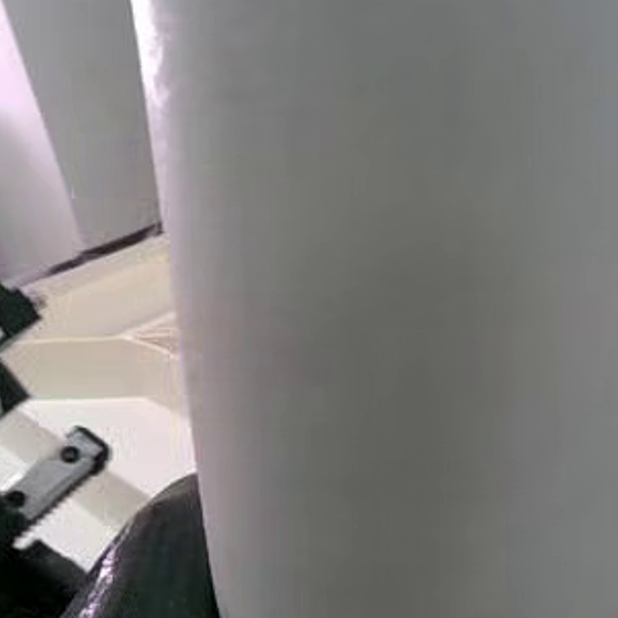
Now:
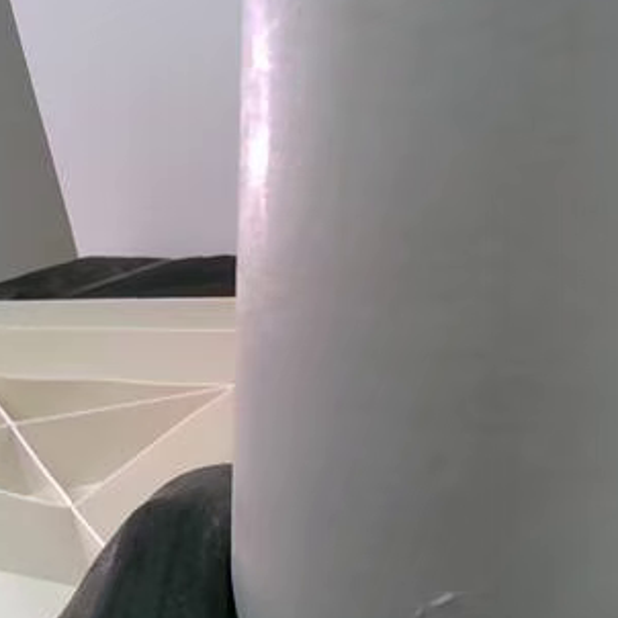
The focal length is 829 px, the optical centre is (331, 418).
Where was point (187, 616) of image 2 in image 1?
on the gripper
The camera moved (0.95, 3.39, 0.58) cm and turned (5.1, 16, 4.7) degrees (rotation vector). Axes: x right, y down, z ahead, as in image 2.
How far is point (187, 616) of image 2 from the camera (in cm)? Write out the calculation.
In image 1: it moves with the camera, so can't triangulate
Estimated depth ≈ 6.3 cm
